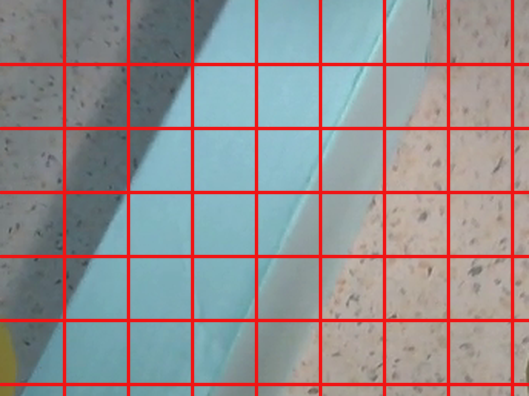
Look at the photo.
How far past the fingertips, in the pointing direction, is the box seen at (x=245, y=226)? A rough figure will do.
2 inches
